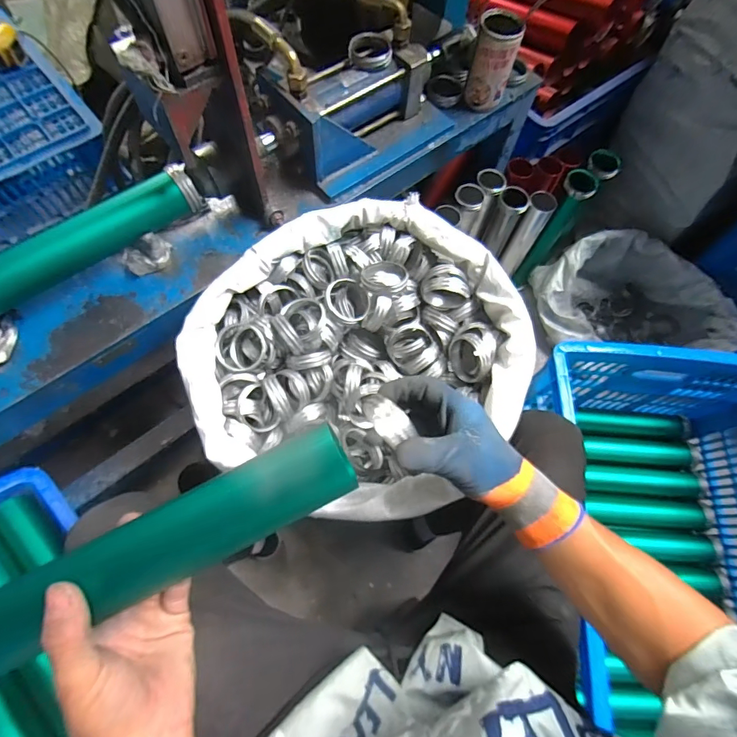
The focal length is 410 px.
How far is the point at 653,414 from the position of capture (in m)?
0.853

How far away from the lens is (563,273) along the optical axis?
1.001 metres

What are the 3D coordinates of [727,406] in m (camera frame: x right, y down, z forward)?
(0.696, 0.074, 0.802)

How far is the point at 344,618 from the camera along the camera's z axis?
2.660 ft

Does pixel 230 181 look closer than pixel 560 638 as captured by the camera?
No

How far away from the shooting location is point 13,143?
0.738 m

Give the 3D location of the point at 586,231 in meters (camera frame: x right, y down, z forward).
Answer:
(0.649, -0.408, 1.234)

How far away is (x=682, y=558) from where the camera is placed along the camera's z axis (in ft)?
2.637

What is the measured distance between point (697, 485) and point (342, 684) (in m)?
0.769

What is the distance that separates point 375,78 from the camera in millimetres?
567

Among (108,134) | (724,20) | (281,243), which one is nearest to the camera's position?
(281,243)

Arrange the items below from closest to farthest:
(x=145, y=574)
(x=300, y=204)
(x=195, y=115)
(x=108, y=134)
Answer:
(x=145, y=574)
(x=195, y=115)
(x=300, y=204)
(x=108, y=134)

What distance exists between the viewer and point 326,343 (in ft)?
1.682

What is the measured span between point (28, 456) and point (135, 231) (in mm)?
567

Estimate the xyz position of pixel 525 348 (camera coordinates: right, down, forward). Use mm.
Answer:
(180, -23, 476)

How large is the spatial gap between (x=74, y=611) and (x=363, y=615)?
69.6cm

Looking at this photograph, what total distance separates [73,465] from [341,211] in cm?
81.0

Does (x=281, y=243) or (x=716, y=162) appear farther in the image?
(x=716, y=162)

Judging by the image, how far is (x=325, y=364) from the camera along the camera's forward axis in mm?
508

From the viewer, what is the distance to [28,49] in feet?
2.610

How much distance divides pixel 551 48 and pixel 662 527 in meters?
0.969

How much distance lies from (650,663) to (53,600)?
1.356 ft

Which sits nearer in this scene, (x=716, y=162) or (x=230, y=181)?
(x=230, y=181)
